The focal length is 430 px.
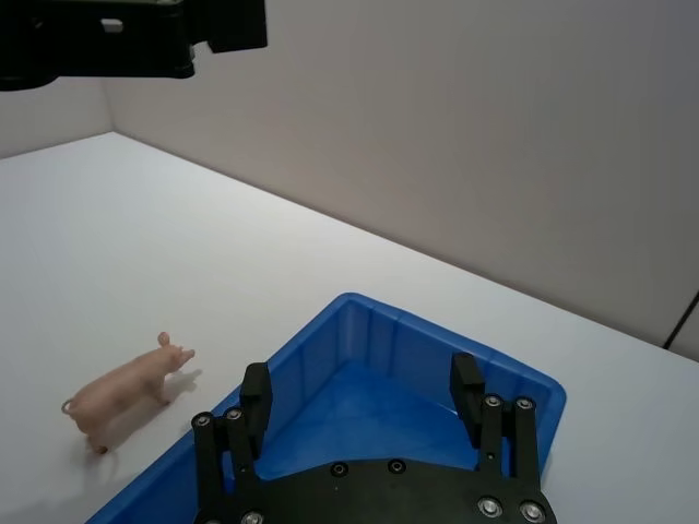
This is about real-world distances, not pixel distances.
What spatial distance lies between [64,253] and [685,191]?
635mm

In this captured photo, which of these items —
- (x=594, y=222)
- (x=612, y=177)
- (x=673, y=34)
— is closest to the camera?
(x=673, y=34)

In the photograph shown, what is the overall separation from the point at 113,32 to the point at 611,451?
0.396 meters

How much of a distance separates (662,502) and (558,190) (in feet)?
0.868

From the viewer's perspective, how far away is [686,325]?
0.401m

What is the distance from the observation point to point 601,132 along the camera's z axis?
0.370 meters

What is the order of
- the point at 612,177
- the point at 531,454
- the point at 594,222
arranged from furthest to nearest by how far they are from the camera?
the point at 594,222
the point at 612,177
the point at 531,454

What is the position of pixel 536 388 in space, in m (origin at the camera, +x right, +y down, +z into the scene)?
(0.127, 0.084, 0.286)

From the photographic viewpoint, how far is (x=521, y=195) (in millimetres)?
439

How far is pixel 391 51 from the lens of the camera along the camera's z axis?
17.69 inches

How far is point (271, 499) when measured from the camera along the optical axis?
105 mm

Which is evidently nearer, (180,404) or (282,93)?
(180,404)

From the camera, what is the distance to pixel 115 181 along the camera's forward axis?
64.4cm

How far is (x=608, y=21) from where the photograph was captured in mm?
333

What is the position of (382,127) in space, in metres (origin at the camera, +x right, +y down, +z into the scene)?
(0.041, -0.157, 0.497)

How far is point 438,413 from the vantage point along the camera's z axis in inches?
13.48

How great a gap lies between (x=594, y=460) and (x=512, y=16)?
36.8 cm

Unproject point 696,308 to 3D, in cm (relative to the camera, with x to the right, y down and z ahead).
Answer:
(31.9, 4.2, 39.0)

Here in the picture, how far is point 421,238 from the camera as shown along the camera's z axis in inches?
21.14

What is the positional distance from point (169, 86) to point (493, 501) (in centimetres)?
75.2

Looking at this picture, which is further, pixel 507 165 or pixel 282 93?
pixel 282 93

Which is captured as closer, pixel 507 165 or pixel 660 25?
pixel 660 25

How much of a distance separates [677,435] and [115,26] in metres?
0.440
